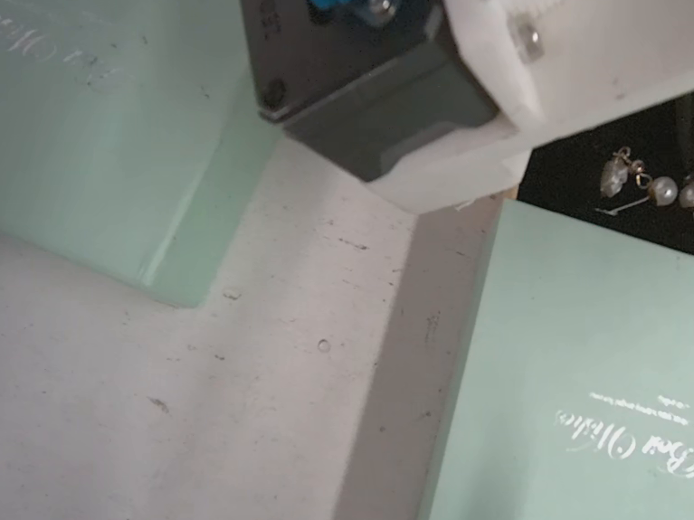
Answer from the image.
### What is the distance between the camera and the jewelry box at <616, 431>? Roughly is fine. Reply in plain English.
Approximately 143 millimetres.

### Which is further off, the surface at <352, 215> or the surface at <345, 25>? Reply in plain English.
The surface at <352, 215> lies farther out.

### At what distance from the camera does the surface at <129, 451> appear? Roughly is fine. Reply in plain English.
Its depth is about 178 millimetres.

### What is the depth value of the surface at <618, 357>? Roughly is fine. Reply in plain English.
146 millimetres, roughly.

### How long would a straight line from the surface at <129, 451> to the jewelry box at <616, 431> be? Roughly is fine. Reply in plain English.
About 129 millimetres apart.

### Looking at this photo, what's the depth of the surface at <451, 460>? Roughly is fine. Reply in plain English.
Its depth is about 145 millimetres.

### What depth does the camera see the surface at <667, 56> at? Roughly is fine. Reply in plain English.
It's about 78 millimetres away.

